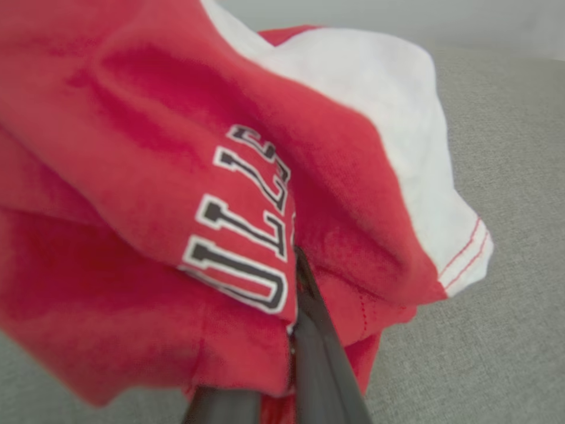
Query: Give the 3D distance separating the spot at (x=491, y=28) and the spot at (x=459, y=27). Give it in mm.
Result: 58
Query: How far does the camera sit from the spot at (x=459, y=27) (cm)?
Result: 46.8
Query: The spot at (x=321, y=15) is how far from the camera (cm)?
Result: 41.5
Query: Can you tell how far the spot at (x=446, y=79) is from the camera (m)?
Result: 0.213
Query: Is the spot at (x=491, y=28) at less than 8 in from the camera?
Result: no
